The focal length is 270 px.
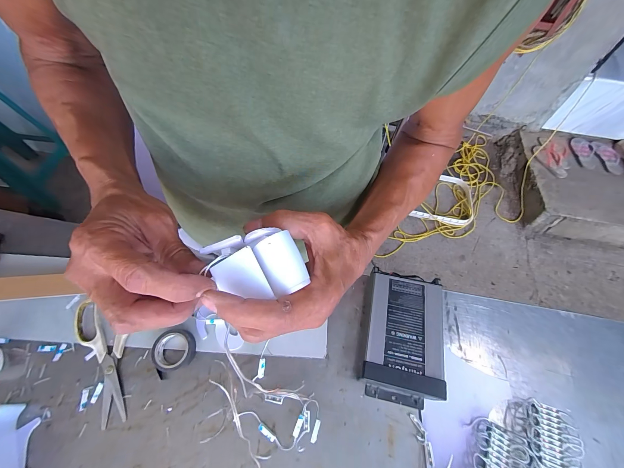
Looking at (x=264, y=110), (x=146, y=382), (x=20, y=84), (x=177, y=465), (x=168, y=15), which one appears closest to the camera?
(x=168, y=15)

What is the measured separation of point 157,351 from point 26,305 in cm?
24.8

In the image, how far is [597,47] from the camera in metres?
1.185

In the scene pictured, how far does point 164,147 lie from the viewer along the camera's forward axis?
0.893ft

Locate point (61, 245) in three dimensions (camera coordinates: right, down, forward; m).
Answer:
(-0.477, 0.021, 0.506)

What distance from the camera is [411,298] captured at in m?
0.421

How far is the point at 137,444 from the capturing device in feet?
1.163

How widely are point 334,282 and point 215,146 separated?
0.581ft

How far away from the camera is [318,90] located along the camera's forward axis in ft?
0.653

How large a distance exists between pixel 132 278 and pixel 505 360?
1.713 ft

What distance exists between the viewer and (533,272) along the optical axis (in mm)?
1350

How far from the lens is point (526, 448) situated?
1.172 feet

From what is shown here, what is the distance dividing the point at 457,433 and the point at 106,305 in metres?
0.452

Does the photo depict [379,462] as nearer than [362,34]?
No

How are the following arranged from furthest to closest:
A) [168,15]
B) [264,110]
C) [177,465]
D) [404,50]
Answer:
[177,465] > [264,110] > [404,50] > [168,15]

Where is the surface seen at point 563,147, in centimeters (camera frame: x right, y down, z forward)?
(142.3, -49.1, 150.2)

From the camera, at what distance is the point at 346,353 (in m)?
0.420

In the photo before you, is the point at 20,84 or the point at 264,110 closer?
the point at 264,110

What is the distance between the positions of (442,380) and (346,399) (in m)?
0.137

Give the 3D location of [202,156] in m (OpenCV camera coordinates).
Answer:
(-0.108, -0.077, 0.263)

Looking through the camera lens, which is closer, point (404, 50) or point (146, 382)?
point (404, 50)

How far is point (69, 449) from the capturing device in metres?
0.348

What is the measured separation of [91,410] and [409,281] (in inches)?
19.72
